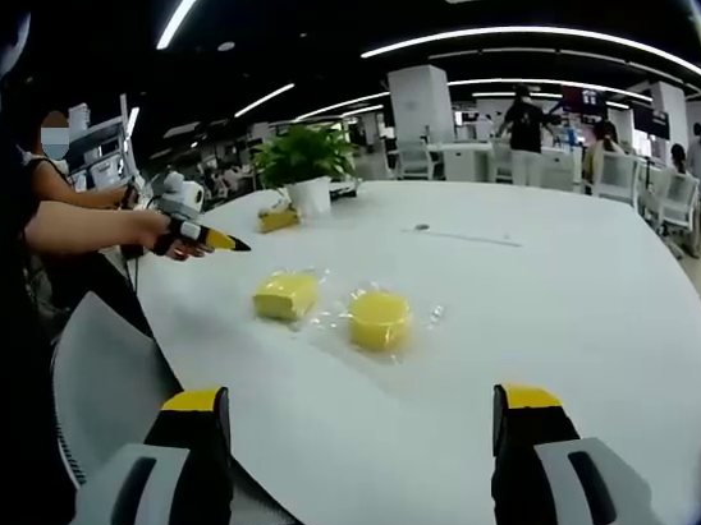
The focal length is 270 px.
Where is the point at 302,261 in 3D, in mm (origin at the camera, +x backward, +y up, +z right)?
(-597, 3, -107)

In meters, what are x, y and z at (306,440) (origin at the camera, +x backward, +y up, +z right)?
(-0.216, -0.169, -0.044)

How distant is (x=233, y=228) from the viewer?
105.7 cm

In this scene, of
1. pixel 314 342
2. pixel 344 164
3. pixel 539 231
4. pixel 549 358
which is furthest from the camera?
pixel 344 164

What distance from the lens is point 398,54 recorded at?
159.09 inches

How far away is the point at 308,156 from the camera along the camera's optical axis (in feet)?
2.708

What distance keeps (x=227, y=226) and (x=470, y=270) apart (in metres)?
1.021

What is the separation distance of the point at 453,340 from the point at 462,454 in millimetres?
149

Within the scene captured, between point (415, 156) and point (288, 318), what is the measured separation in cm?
349.7

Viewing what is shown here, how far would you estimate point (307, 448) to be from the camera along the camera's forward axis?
8.12 inches

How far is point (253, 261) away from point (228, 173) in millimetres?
5387

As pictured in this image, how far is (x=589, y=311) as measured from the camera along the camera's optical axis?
26.8cm

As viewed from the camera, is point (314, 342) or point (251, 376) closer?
point (251, 376)

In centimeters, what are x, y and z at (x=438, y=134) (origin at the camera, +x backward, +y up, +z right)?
(-484.9, 261.1, 174.9)

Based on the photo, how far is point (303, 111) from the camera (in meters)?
5.412

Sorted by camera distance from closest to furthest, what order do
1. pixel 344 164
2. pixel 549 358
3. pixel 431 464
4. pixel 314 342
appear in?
pixel 431 464 < pixel 549 358 < pixel 314 342 < pixel 344 164

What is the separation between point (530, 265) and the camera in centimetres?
40.7

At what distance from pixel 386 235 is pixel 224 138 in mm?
6030

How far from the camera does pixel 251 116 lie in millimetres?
5212

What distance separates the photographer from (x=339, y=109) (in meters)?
5.322

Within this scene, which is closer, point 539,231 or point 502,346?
point 502,346

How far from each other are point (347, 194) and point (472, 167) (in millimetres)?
2447

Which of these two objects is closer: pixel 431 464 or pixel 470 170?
pixel 431 464
